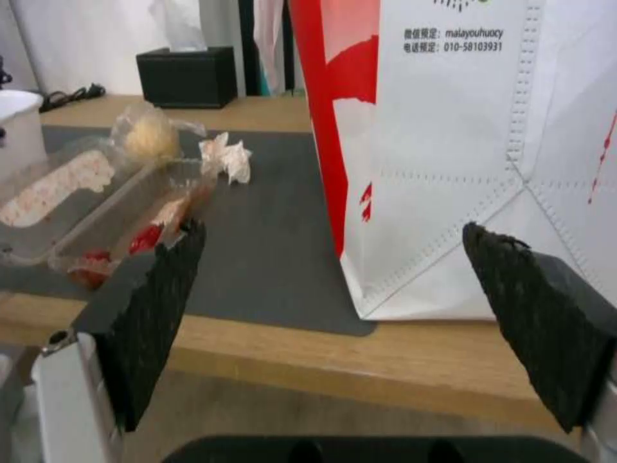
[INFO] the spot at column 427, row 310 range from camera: 26 cm
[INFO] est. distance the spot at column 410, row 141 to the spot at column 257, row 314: 17 cm
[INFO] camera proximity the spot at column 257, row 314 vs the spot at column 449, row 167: The spot at column 449, row 167
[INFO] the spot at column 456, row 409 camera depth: 23 cm
